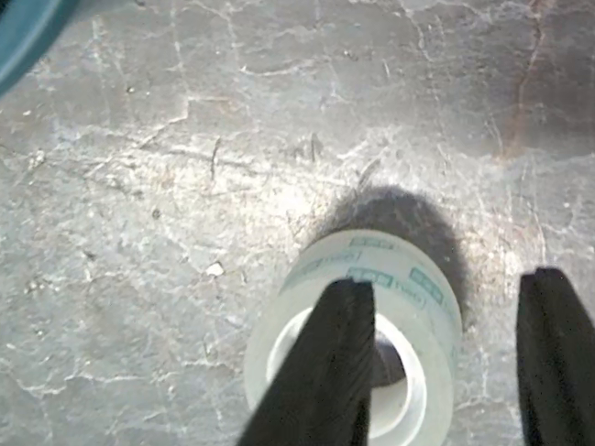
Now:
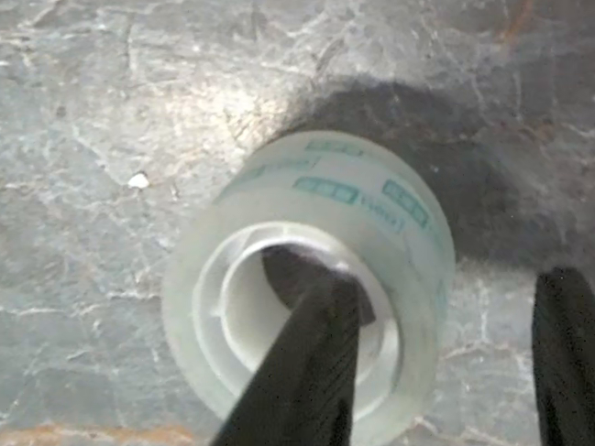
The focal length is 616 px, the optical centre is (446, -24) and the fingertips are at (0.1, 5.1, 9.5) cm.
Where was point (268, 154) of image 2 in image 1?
[321, 248]
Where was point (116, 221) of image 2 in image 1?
[194, 302]
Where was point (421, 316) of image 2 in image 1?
[441, 374]
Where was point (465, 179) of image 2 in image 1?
[470, 266]
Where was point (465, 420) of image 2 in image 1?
out of view
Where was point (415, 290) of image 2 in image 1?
[436, 354]
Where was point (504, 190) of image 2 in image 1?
[499, 275]
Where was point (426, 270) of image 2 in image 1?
[443, 338]
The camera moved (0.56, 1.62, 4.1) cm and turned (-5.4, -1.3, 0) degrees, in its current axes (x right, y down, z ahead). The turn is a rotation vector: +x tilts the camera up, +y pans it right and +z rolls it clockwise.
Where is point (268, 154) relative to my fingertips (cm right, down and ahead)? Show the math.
In image 1: (321, 248)
Lens distortion: small
Corrected for the turn = (321, 248) rotated by (5.4, 1.3, 0) degrees = (340, 180)
Shift in x = 340 - 268 = 72 px
Pixels from centre = 340 - 446 = -106 px
Depth = (focal length * move right - pixels from centre * move ahead) / shift = (616 * 0.56 - (-106) * 4.1) / 72 = (344.96 - (-434.6)) / 72 = 779.56 / 72 = 10.8 cm
Right of the camera ≈ -3.1 cm
Down from the camera ≈ 2.9 cm
From the fingertips = (right, down, depth) - fingertips = (-3.1, 2.9, 10.8) - (0.1, 5.1, 9.5) = (-3.2, -2.2, 1.3) cm
Would closing now pinch that exact spot? no
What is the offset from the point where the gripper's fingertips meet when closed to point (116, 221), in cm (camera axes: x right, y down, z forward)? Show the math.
In image 1: (194, 302)
Lens distortion: small
Corrected for the turn = (194, 302) rotated by (5.4, 1.3, 0) degrees = (221, 229)
Shift in x = 221 - 116 = 105 px
Pixels from centre = 221 - 446 = -225 px
Depth = (focal length * move right - pixels from centre * move ahead) / shift = (616 * 0.56 - (-225) * 4.1) / 105 = (344.96 - (-922.5)) / 105 = 1267.46 / 105 = 12.1 cm
Right of the camera ≈ -6.5 cm
Down from the camera ≈ 4.5 cm
From the fingertips = (right, down, depth) - fingertips = (-6.5, 4.5, 12.1) - (0.1, 5.1, 9.5) = (-6.6, -0.6, 2.6) cm
Would closing now pinch that exact spot? no
